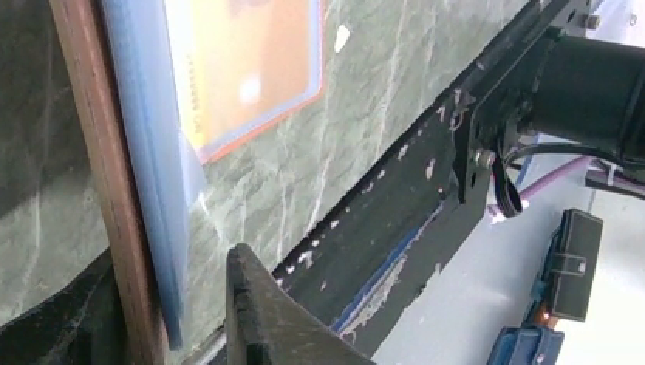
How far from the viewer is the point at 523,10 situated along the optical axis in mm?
428

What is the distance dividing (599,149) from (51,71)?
0.360 m

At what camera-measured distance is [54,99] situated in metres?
0.151

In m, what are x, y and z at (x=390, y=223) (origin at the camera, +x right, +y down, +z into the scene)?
(0.033, 0.021, 0.350)

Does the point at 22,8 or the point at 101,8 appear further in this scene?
the point at 22,8

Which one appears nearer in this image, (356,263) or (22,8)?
(22,8)

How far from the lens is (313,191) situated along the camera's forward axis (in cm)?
27.2

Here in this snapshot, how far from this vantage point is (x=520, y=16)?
1.394 feet

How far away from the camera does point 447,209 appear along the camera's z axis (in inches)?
15.88

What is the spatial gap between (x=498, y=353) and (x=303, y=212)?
442 millimetres

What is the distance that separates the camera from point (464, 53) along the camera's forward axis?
363 mm

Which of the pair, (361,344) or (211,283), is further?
(361,344)

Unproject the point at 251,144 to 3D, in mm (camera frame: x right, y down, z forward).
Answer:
(-25, -13, 225)

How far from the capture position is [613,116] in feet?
1.340

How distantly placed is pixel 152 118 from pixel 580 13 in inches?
17.87

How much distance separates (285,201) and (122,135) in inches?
5.93

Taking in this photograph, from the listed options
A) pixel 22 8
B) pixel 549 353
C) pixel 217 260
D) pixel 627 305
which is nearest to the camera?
pixel 22 8

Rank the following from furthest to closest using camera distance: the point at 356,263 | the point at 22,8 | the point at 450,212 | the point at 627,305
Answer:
the point at 627,305 → the point at 450,212 → the point at 356,263 → the point at 22,8

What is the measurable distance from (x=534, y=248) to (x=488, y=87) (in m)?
0.312

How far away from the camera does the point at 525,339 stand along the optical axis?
2.182 ft

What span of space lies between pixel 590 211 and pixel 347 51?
0.587m

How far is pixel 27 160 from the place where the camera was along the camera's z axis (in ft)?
0.488

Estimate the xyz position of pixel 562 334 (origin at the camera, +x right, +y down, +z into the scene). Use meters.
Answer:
(0.233, 0.151, 0.711)
